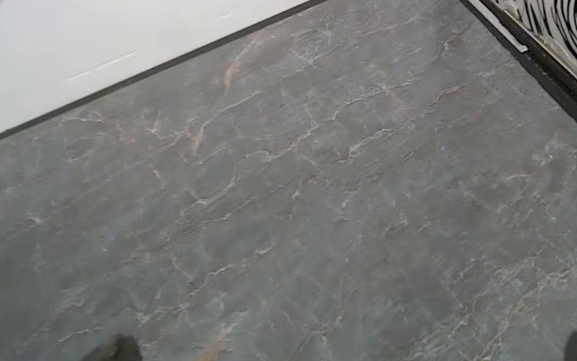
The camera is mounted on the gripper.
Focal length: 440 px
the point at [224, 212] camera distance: 0.345m.
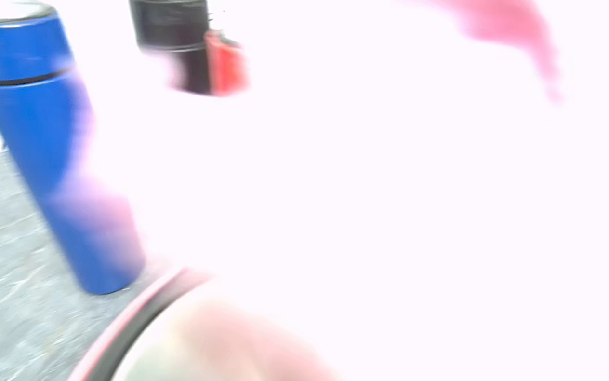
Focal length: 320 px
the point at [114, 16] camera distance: 0.531m.
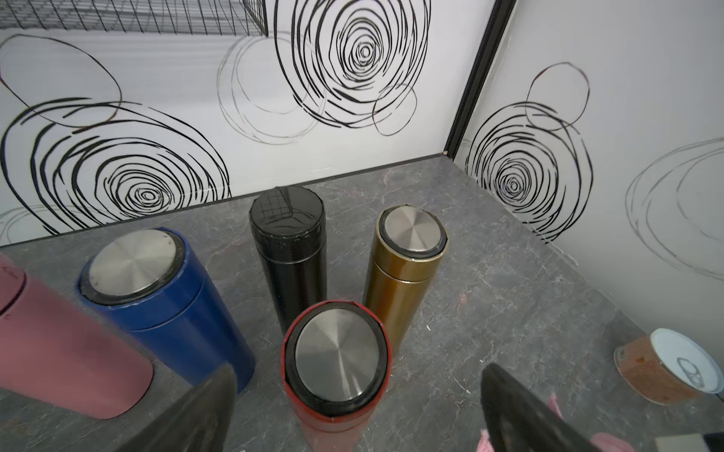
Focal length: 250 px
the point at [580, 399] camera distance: 0.345m.
